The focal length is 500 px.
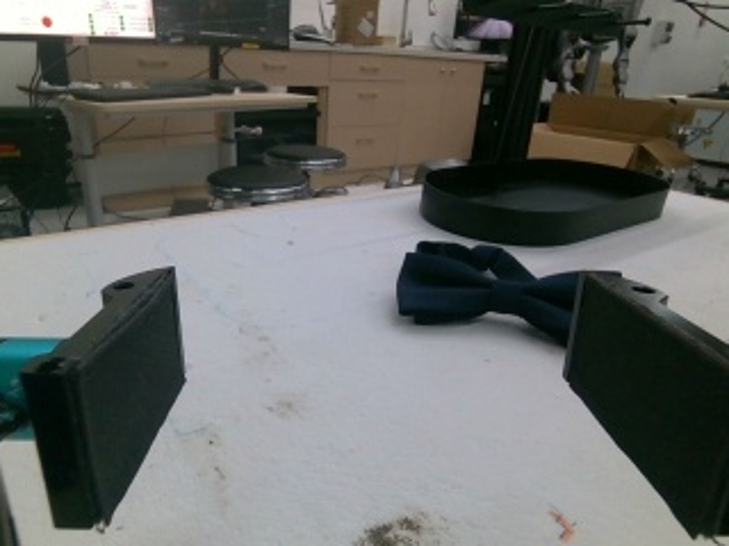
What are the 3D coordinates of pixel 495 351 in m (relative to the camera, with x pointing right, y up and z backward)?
(0.066, -0.040, -0.259)

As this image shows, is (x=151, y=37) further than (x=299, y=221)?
Yes

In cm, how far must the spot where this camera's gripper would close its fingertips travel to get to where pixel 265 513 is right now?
8.8

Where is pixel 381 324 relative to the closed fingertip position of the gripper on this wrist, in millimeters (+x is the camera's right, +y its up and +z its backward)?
(8, -21, -162)

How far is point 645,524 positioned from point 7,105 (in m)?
3.161

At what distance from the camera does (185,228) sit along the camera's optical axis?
0.396 metres

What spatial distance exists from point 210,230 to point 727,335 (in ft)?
1.161

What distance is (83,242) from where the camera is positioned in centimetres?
35.3

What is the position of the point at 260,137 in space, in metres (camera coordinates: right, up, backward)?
(-0.583, 0.758, -2.727)

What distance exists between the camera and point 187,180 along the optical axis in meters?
1.920

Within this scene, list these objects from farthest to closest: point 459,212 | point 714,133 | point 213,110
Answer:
point 714,133
point 213,110
point 459,212

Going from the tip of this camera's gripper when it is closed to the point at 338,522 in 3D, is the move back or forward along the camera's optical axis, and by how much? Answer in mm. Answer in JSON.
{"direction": "forward", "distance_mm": 42}

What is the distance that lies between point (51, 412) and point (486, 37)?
4.143m

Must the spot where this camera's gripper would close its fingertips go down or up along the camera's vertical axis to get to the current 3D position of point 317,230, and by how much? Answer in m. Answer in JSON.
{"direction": "up", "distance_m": 0.043}

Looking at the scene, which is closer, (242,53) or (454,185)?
(454,185)

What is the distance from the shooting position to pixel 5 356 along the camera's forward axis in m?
0.071

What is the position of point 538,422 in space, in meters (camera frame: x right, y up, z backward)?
(0.072, -0.062, -0.211)

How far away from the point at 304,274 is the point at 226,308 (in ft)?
0.222

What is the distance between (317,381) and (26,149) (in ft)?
8.715

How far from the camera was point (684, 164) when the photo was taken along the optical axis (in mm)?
2098

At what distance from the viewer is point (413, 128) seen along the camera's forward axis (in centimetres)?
338.9

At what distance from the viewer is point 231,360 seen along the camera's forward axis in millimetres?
232

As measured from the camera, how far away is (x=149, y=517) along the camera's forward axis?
5.90 inches

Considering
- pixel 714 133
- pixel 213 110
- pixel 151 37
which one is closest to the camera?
pixel 213 110

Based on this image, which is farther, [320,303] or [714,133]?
[714,133]

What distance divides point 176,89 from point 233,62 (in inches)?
41.03

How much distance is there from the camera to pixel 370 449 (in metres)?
0.187
